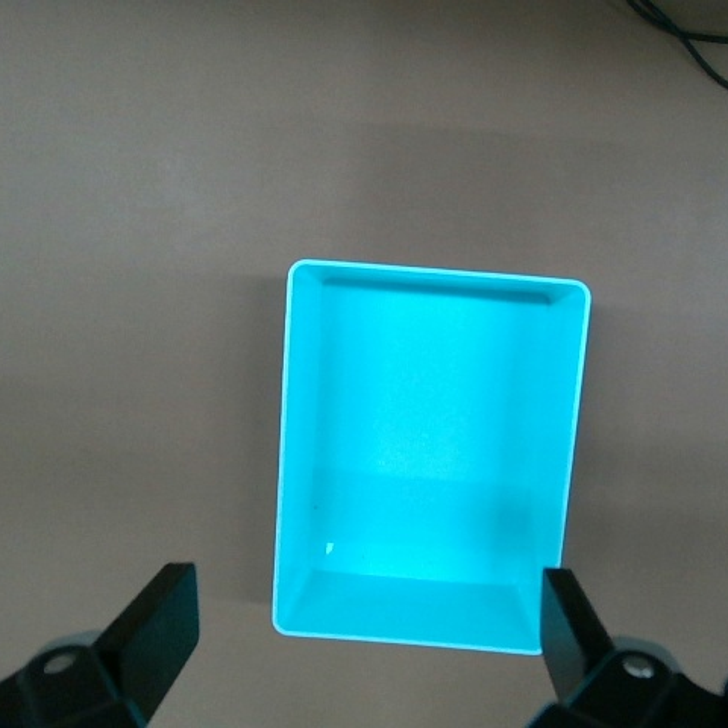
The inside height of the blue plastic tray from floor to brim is 9.9 centimeters.
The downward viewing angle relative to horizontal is 81°.
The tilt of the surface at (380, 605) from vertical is 3°.
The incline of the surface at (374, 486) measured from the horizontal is 1°.
